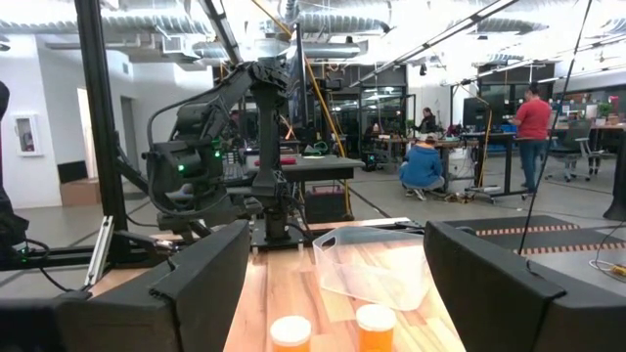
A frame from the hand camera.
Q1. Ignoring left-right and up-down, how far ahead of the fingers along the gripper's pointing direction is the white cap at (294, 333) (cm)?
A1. Looks like 16.7 centimetres.

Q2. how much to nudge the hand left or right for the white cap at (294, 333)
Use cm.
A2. Close to 2.9 centimetres to the left.

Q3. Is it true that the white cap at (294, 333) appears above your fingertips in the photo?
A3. No.

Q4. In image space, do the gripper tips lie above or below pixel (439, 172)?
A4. The gripper tips appear below pixel (439, 172) in the 2D image.

